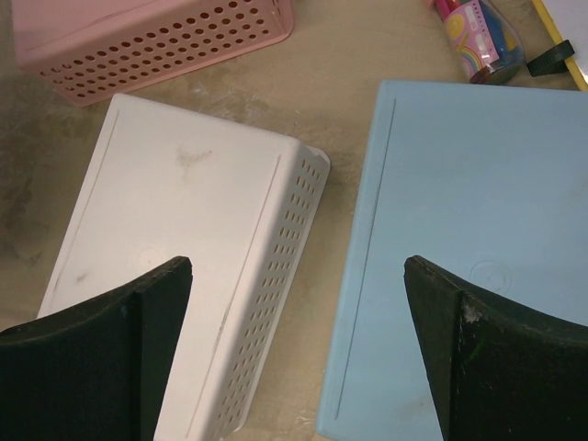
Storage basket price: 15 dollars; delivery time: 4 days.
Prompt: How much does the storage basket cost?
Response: The storage basket costs 15 dollars.

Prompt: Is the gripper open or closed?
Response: Open

Prompt: How should I move, left or right, to get my gripper in line with the spot at (478, 32)? Tell me briefly.
Response: Right.

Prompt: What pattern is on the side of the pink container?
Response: Rows of small holes

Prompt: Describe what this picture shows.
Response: Two black gripper fingers reach over a white perforated basket and a light blue flat-topped item, with a pink perforated container and a few small objects along the top edge.

